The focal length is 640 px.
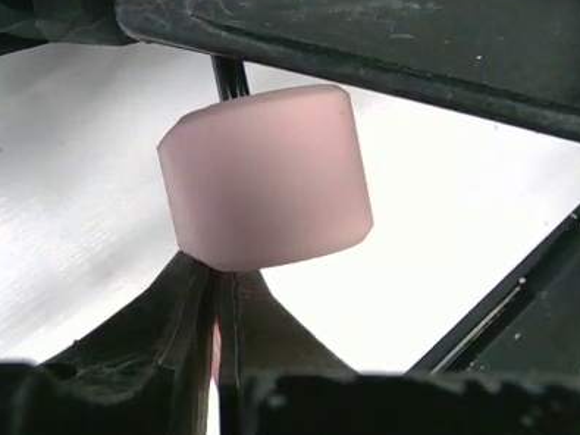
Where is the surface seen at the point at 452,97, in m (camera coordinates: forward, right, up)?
(0.092, 0.023, 0.017)

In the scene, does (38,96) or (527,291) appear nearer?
(38,96)

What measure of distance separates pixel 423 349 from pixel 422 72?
274 mm

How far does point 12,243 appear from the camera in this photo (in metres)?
0.268

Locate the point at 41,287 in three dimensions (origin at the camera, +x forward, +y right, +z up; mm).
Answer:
(273, -109, -31)

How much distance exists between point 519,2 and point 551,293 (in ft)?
1.052

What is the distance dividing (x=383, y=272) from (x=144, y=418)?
303mm

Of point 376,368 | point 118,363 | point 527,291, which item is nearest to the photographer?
point 118,363

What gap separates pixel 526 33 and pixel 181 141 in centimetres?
5.2

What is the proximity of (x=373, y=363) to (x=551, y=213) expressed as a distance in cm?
14.2

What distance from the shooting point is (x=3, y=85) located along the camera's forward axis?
267 millimetres

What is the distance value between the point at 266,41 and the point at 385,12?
18 millimetres

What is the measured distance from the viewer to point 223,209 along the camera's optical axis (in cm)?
9.2

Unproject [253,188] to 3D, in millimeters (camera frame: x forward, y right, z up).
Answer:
(90, -5, 4)

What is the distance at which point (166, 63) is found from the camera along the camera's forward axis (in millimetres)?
295

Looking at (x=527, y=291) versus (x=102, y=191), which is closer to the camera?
(x=102, y=191)

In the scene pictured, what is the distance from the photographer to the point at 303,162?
90 millimetres

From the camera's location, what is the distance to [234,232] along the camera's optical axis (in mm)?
93

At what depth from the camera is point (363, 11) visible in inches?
3.62

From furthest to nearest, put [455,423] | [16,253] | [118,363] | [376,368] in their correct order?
[376,368]
[16,253]
[118,363]
[455,423]

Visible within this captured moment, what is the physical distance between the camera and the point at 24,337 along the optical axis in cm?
27.0

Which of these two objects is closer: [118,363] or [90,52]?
[118,363]

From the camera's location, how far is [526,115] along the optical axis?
9.1 cm
